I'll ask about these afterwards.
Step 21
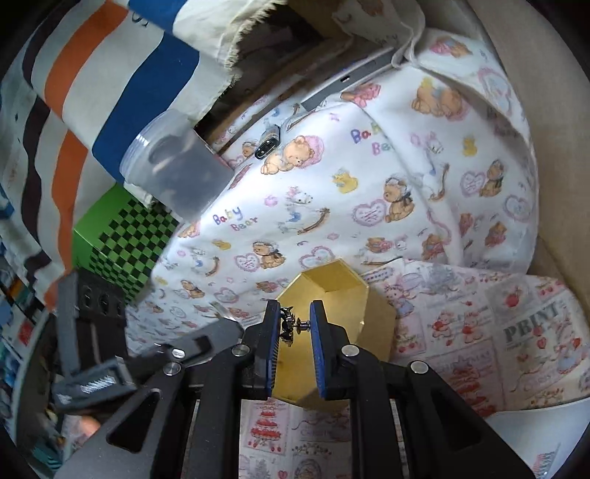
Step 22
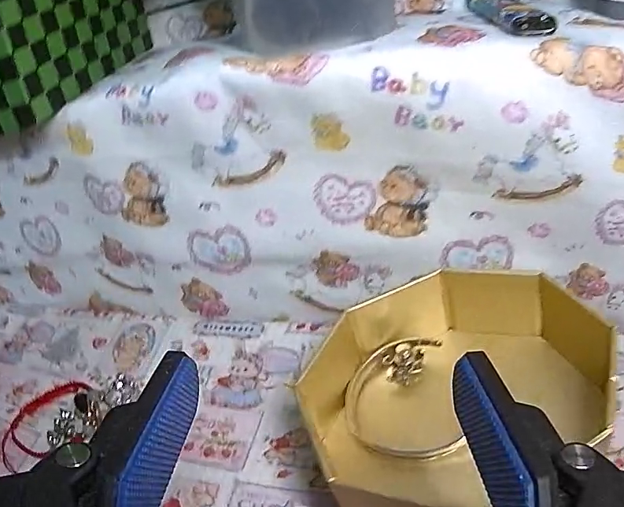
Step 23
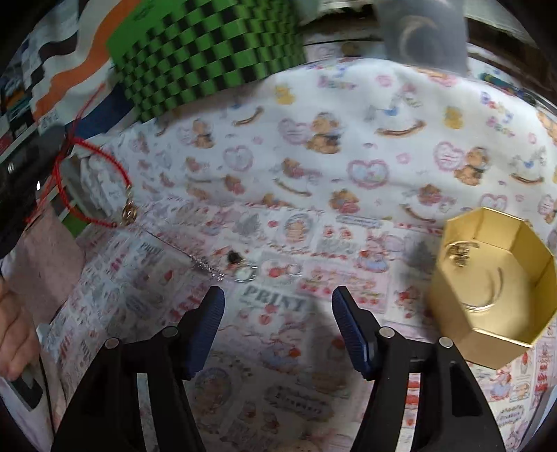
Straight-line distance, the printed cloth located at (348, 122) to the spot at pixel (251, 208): 6 inches.
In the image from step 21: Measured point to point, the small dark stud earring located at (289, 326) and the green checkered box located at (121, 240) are 11 inches apart.
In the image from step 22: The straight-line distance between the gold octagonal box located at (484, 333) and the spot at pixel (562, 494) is 7 inches.
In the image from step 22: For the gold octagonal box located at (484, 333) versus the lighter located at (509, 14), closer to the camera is the lighter.
